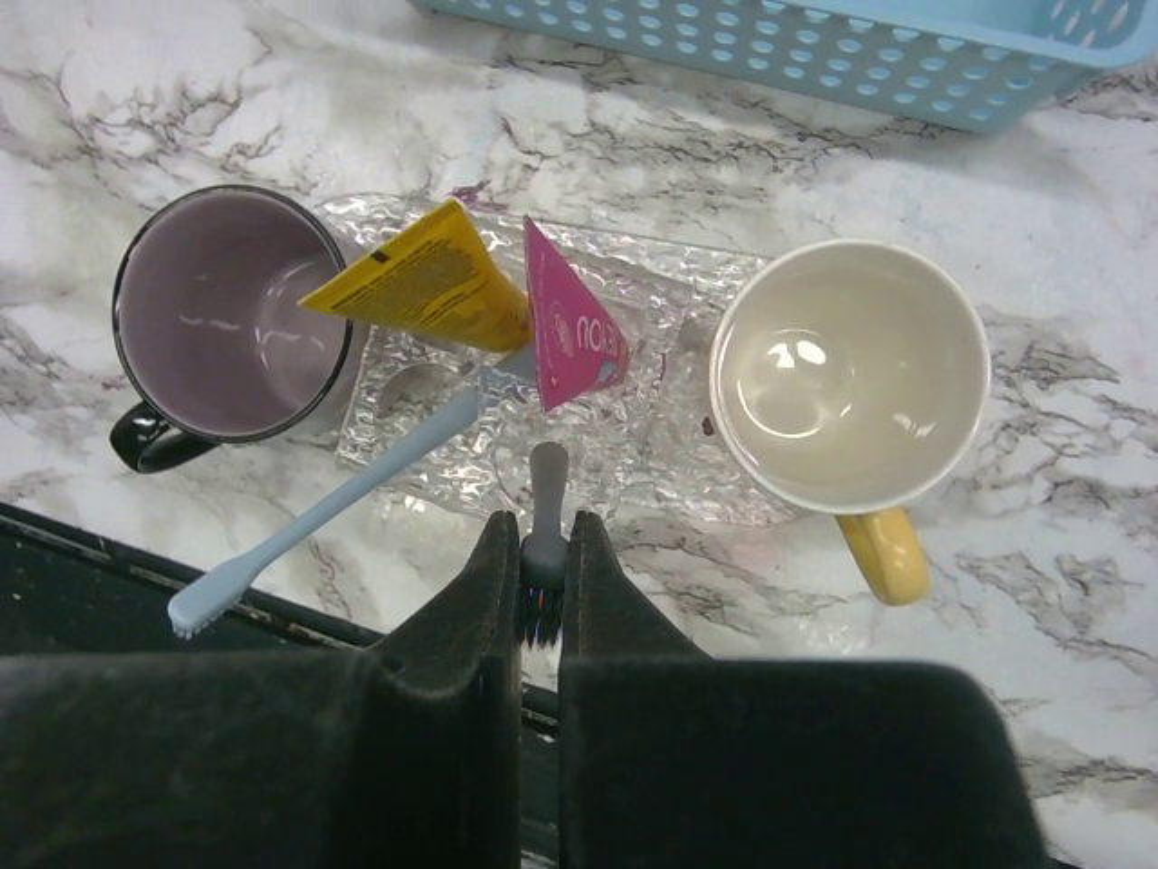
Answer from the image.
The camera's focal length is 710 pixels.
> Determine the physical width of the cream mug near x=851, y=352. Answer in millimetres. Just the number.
77
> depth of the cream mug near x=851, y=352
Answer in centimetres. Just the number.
28.7
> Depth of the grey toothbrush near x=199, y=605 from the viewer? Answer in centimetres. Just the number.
18.8
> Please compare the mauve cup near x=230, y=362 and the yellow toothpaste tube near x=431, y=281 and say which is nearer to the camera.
yellow toothpaste tube
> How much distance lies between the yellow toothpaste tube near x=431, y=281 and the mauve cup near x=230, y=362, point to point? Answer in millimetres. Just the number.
153
